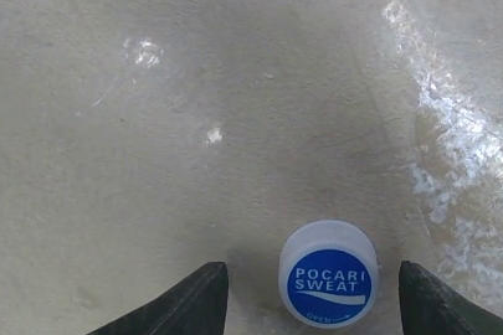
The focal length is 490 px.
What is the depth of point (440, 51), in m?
0.132
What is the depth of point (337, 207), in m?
0.149
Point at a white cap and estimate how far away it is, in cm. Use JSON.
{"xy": [327, 259], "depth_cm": 13.8}
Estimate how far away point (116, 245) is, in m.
0.155
